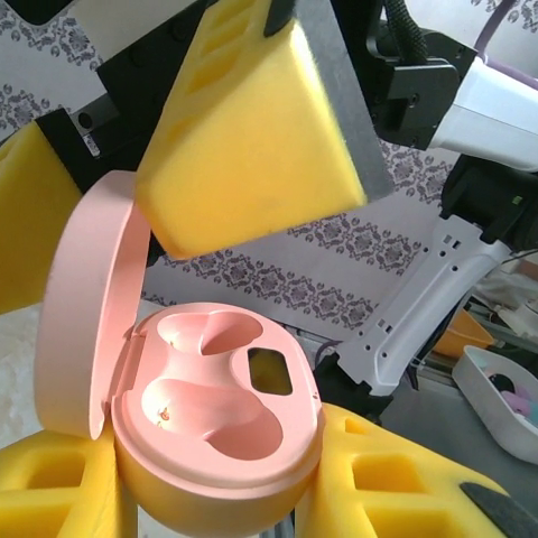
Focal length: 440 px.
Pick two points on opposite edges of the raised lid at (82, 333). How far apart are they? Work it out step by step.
Real size ≈ 4.7 cm
Endpoints: (58, 432), (123, 172)
Size in pixels = √((123 - 58)² + (432 - 172)²) = 268 px
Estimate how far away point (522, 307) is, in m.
1.293
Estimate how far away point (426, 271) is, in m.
0.434
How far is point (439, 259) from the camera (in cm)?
42.7
